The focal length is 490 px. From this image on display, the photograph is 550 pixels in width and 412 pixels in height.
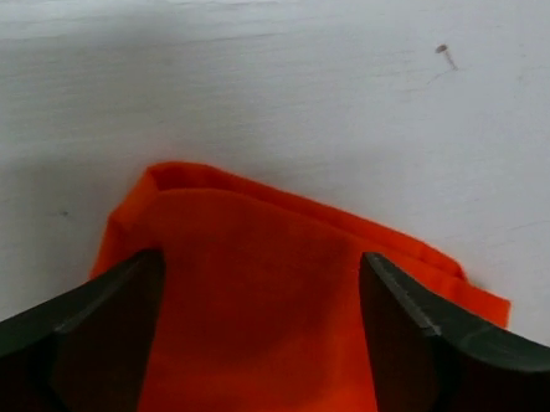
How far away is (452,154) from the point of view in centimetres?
16.7

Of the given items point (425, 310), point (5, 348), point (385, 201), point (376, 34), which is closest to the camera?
point (5, 348)

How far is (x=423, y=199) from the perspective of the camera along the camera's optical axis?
171mm

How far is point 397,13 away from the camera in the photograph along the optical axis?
144 millimetres

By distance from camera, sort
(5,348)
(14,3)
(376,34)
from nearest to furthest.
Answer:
(5,348) → (14,3) → (376,34)

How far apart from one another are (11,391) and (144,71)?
0.298 feet

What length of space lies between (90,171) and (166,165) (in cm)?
2.2

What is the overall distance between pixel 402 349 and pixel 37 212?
0.350 ft

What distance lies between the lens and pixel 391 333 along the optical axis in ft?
0.356

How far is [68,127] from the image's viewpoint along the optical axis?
13.4 cm

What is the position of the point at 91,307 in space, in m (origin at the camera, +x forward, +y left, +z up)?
(0.098, 0.037, -0.020)

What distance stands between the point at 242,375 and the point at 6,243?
3.43 inches

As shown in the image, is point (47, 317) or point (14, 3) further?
point (14, 3)

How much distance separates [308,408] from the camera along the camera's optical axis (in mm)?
180

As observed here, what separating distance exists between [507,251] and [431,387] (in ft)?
0.418

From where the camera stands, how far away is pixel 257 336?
0.545 feet

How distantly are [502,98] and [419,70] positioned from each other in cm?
3.4

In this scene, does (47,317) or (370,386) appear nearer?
(47,317)

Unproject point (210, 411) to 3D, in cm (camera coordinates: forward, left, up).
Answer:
(17.0, 2.3, -7.2)

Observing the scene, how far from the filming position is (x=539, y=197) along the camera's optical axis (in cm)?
18.3

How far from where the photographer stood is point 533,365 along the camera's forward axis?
0.206 feet

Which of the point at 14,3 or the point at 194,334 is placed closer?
the point at 14,3

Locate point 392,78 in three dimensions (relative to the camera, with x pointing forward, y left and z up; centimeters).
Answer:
(15.2, -3.7, 4.0)
